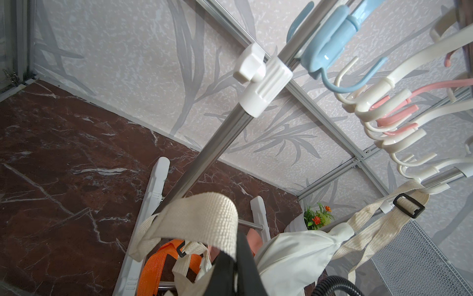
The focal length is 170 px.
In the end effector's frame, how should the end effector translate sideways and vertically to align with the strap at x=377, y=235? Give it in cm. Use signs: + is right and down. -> [+27.8, +20.4]
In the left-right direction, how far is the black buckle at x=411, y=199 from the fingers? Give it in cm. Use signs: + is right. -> +31.2
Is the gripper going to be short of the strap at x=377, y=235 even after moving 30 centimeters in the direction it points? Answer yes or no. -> no
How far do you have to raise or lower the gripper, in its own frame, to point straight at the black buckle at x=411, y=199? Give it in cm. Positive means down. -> +12.2
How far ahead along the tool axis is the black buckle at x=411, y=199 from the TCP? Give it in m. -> 0.160
